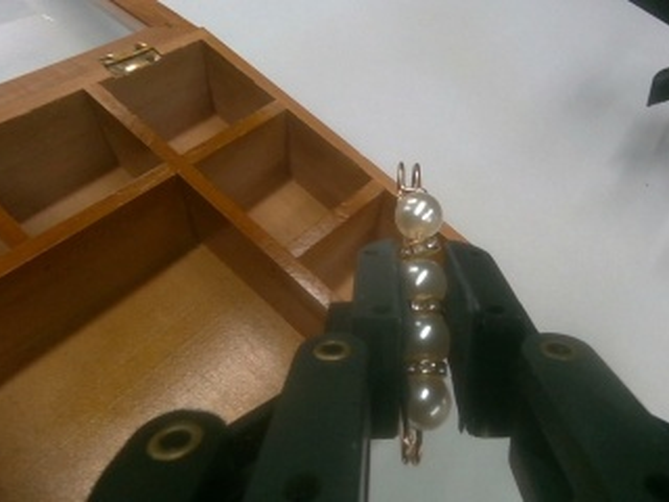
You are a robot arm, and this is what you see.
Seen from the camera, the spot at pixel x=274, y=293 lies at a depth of 21 centimetres.
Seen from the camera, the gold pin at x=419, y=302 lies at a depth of 10 centimetres.
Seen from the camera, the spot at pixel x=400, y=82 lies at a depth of 33 centimetres.
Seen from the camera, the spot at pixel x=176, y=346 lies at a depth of 21 centimetres.
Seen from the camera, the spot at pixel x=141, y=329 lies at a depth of 21 centimetres.
